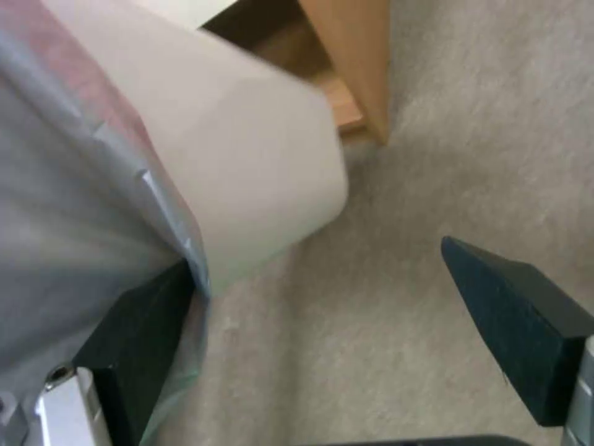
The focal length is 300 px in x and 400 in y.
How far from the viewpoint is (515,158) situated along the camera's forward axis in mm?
379

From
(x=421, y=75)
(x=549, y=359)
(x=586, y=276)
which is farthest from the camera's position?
(x=421, y=75)

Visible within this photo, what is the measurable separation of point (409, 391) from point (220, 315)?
0.364 metres

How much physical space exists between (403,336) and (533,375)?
339 mm

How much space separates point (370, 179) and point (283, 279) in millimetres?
196

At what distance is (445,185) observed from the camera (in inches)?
16.49

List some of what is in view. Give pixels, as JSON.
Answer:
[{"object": "cream-beige plastic trash can", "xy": [248, 161]}]

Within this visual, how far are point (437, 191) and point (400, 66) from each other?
7.36 inches

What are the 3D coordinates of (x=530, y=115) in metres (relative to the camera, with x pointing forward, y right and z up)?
(0.381, 0.301, 0.104)

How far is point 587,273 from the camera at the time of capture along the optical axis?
0.315 m

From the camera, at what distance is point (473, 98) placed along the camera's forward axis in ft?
1.399

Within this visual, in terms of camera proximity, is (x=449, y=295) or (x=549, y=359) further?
(x=449, y=295)

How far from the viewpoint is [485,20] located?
1.456 feet

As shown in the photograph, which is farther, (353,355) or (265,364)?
(265,364)

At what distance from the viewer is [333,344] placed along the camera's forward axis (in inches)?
17.76

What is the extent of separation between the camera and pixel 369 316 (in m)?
0.432

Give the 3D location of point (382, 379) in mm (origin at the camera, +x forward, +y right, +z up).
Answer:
(401, 116, -157)

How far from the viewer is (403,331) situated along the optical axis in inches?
15.81
